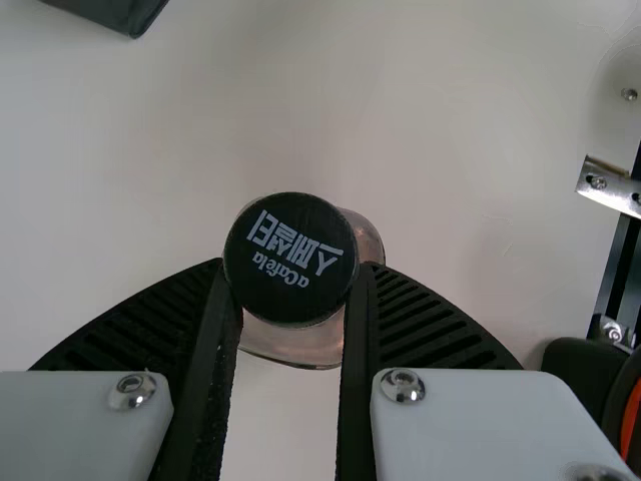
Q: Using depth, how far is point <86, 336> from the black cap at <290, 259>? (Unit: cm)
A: Approx. 5.2 cm
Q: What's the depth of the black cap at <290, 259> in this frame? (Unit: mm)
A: Approx. 109 mm
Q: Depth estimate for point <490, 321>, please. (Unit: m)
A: Approx. 0.298 m
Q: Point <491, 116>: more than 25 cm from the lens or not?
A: Yes
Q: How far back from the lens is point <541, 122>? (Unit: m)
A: Approx. 0.346 m
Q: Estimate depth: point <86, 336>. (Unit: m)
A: Approx. 0.086 m
